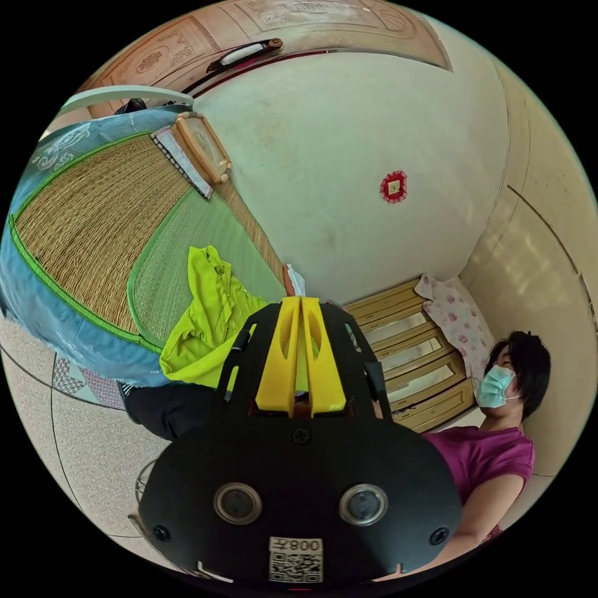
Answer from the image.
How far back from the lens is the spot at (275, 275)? Roughly 130cm from the viewpoint.
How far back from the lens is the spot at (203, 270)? Roughly 49cm from the viewpoint.
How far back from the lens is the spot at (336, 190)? Roughly 113cm from the viewpoint.
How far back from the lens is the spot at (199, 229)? Roughly 55cm from the viewpoint.
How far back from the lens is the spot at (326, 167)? Roughly 97cm from the viewpoint.
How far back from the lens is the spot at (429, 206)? Roughly 126cm from the viewpoint.
